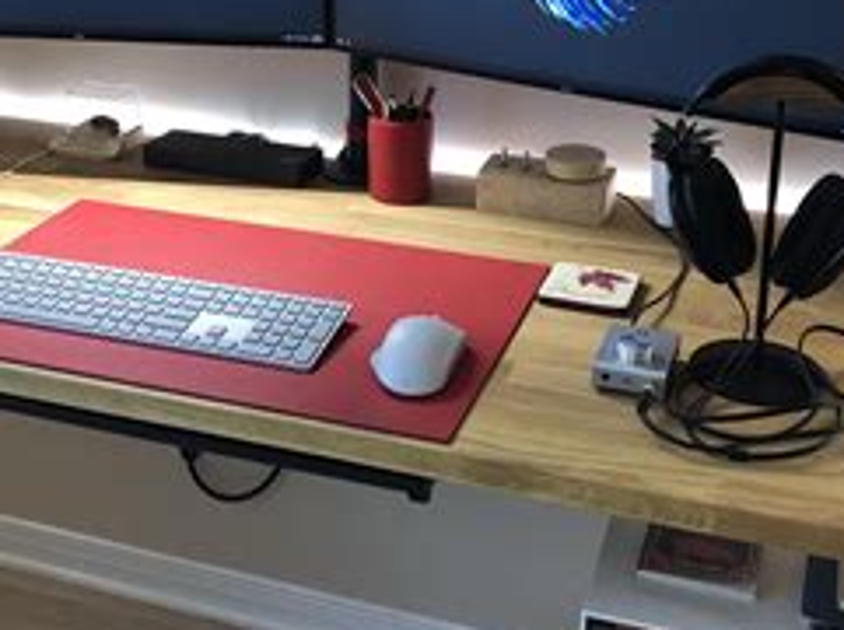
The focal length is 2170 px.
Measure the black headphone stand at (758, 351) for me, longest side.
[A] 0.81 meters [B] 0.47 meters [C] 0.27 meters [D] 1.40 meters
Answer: C
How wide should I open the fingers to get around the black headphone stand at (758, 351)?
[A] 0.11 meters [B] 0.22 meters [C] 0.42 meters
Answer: A
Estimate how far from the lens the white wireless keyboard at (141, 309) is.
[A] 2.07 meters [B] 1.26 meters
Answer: A
